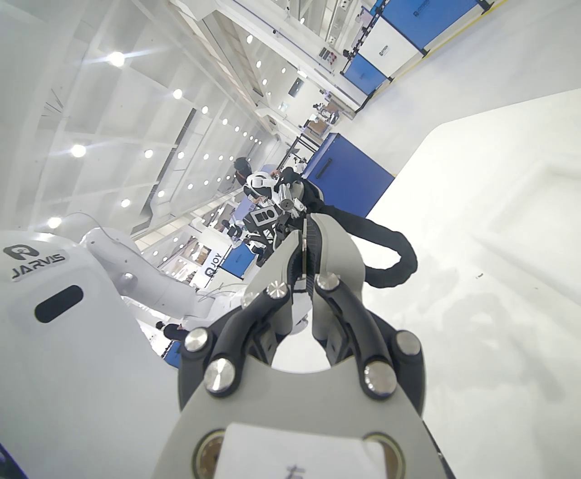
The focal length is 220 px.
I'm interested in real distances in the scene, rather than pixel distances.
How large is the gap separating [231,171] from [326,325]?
6.714m

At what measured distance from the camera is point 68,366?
22.8 cm

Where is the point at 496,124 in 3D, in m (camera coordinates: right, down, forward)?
(0.471, -0.248, 0.465)

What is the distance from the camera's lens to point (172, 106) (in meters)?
4.217

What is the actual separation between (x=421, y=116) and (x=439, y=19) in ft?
6.336

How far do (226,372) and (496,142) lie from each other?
640mm

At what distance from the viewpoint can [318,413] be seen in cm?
5.2

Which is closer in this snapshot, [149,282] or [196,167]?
[149,282]

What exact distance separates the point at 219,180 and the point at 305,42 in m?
3.863

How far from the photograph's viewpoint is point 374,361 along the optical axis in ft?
0.204

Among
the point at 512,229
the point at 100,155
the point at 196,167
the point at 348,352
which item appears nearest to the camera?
the point at 348,352

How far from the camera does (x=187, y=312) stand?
0.514 metres

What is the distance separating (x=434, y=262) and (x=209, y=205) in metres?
6.285

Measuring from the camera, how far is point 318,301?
9.0 centimetres

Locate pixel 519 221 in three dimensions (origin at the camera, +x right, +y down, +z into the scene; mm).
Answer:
(344, -18, 308)

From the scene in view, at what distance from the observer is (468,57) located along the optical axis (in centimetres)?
209.3

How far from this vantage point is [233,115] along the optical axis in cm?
600.1

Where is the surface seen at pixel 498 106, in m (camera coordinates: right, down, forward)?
(1.416, -0.865, 1.372)

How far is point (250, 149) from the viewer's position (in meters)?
6.394

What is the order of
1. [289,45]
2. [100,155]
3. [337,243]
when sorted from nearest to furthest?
1. [337,243]
2. [100,155]
3. [289,45]

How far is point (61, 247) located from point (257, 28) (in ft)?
16.747

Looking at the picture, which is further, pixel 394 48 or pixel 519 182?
pixel 394 48

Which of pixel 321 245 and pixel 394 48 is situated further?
pixel 394 48
